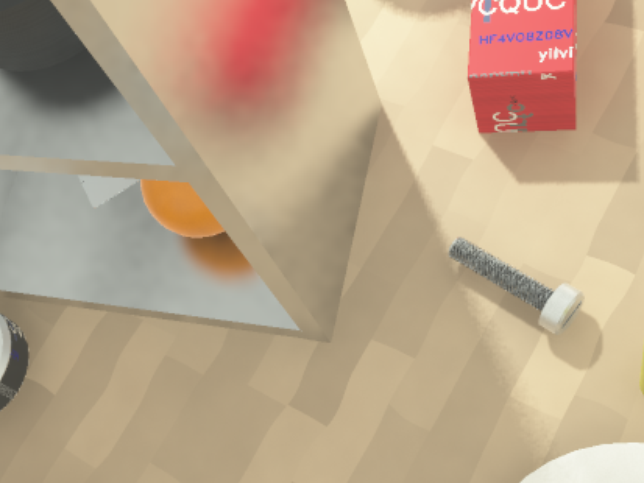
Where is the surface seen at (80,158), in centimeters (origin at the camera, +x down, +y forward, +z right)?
(-4.1, 45.6, -11.8)

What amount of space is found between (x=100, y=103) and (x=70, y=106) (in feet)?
0.056

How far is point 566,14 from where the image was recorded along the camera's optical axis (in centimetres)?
62.6

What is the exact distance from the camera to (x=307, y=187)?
1.876ft

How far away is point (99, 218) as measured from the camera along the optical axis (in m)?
0.715

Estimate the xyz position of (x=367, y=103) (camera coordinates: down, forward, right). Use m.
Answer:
(-0.098, 0.679, 0.032)

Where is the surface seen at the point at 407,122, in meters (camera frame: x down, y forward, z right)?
(-0.087, 0.705, 0.062)

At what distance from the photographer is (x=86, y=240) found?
0.710 metres

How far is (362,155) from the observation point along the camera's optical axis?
2.228ft

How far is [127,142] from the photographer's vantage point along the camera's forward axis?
1.487 ft

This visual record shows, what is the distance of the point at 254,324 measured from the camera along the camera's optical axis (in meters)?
0.647

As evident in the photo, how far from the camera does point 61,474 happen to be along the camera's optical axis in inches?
25.62

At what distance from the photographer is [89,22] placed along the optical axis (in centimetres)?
34.0
